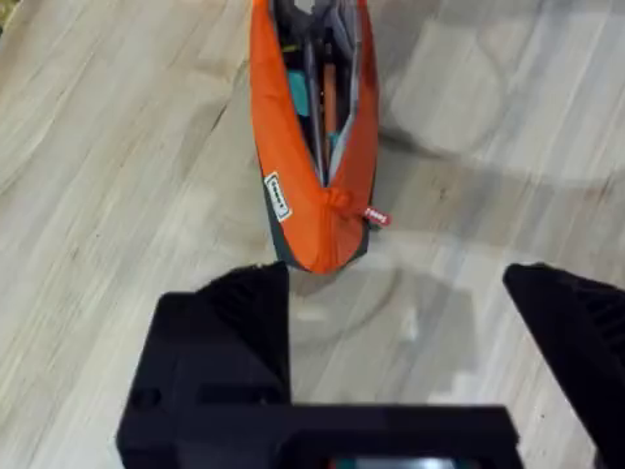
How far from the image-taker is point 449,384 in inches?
15.44

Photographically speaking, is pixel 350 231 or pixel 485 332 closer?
pixel 350 231

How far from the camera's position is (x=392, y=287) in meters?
0.41

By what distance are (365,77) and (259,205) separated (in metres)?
0.14

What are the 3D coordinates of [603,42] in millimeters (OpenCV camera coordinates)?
(268, -177, 453)

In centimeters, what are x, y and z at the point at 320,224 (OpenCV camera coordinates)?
(0.6, -0.7, 33.3)

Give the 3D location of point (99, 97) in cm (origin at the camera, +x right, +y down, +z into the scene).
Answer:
(-19.8, -12.8, 43.4)

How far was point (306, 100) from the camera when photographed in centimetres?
40.4

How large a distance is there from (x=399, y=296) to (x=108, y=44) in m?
0.36

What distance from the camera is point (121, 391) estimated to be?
38.6cm

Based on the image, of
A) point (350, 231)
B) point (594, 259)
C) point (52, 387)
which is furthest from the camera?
point (594, 259)

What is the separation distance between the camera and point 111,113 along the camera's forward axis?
431 millimetres

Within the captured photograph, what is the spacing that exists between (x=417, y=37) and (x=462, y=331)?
271 millimetres

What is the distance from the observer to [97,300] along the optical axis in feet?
1.31

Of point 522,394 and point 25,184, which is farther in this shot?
point 25,184

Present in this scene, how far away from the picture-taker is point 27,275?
40.2 cm

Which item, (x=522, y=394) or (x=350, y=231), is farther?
(x=522, y=394)

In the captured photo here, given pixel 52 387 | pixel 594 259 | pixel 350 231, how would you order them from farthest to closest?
pixel 594 259 → pixel 52 387 → pixel 350 231

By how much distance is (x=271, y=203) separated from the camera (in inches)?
15.56

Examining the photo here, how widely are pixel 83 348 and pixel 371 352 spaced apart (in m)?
0.24

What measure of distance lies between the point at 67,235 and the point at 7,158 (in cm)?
9.5

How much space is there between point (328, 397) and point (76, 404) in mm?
210

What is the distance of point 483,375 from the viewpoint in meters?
0.39
